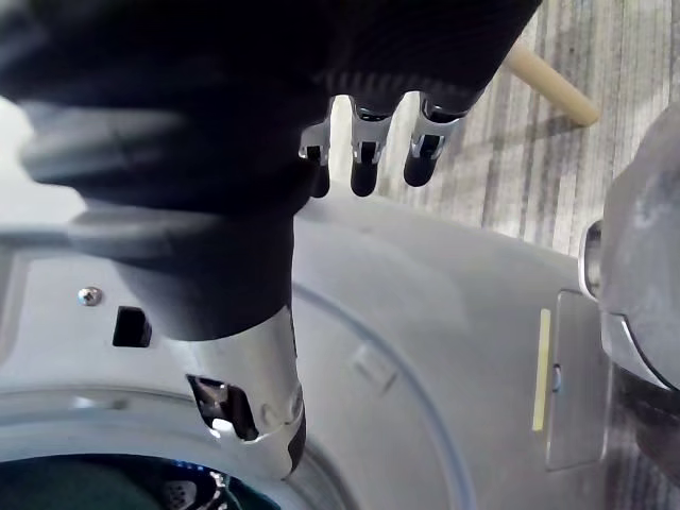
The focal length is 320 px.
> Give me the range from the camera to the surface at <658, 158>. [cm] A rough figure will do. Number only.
13
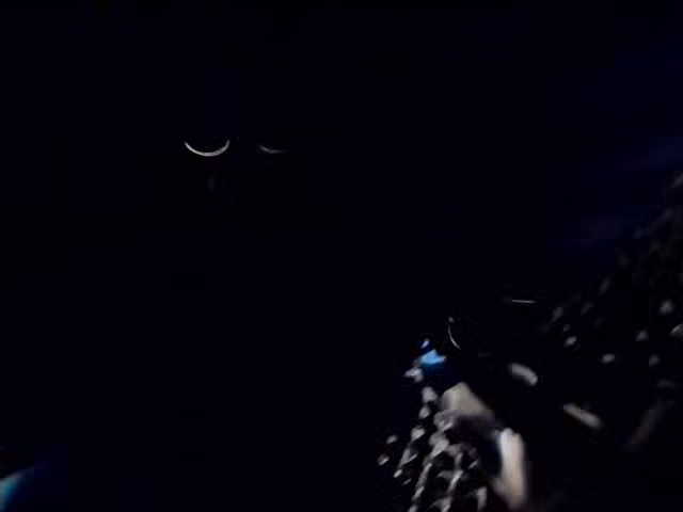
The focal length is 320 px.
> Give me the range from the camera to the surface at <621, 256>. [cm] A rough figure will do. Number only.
6
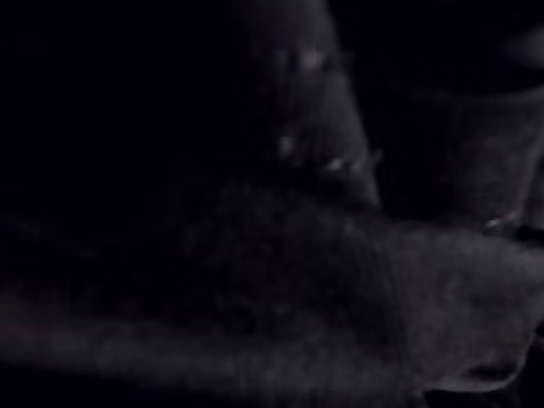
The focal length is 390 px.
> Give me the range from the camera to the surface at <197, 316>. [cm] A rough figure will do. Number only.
5
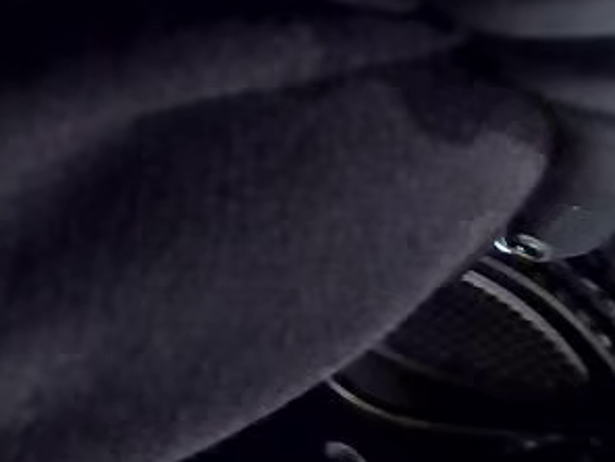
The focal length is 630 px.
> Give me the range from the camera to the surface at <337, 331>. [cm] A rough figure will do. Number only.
8
